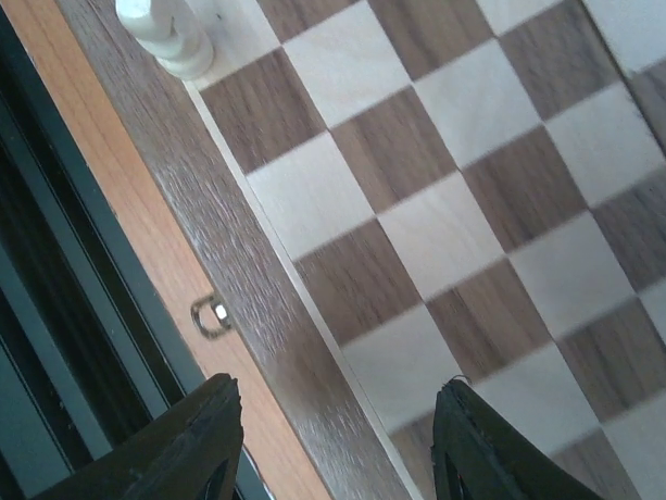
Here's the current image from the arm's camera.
distance camera to the spot at pixel (547,428) (inches): 5
measured depth of the spot at pixel (649,409) (inches): 5
the spot at pixel (513,384) distance from viewpoint (inches): 5
Distance (the spot at pixel (308,335), the spot at pixel (477,370)) (inches): 2
distance from camera to the spot at pixel (477,370) (inches): 5
the spot at pixel (216,161) distance from lens (inches): 5
the spot at pixel (10,8) depth value (inches): 6
camera depth of the spot at pixel (308,335) (inches): 5
